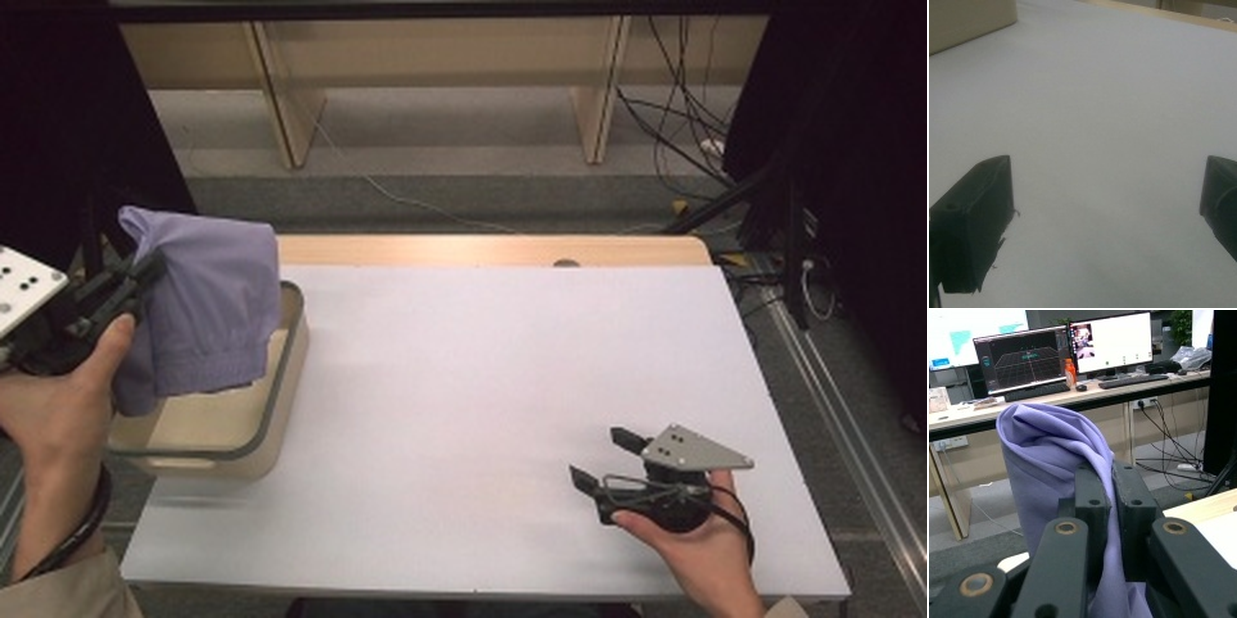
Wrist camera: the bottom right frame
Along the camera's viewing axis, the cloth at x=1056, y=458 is 0.4 ft out.
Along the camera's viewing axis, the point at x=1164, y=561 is 0.2 ft out.
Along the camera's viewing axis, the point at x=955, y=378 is 14.4 ft out.
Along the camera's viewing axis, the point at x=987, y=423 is 3.7 ft out.
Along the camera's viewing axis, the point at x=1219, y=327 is 4.4 ft out.
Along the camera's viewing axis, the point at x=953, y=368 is 13.5 ft out.
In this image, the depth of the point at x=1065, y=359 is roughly 6.3 ft.
